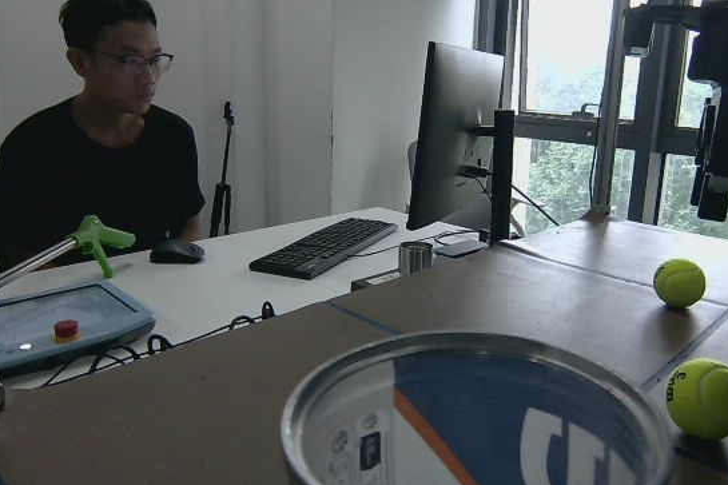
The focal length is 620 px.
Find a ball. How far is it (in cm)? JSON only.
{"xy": [708, 402], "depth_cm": 51.2}
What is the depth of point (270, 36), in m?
2.572
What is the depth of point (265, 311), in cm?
83.8
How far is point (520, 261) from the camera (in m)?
1.038
